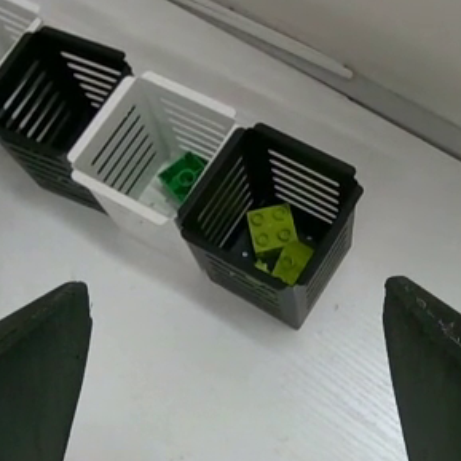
Using the wrist camera's axes, express the position of the black container at (55, 80) relative to the small green brick at (271, 224) as left/right, up/down and forward/back distances. Answer in mm. Answer: left: 160 millimeters, up: 106 millimeters, forward: 19 millimeters
The gripper's maximum opening is 20 millimeters. Is the small green brick at (271, 224) narrow enough to go between the fingers? Answer: nope
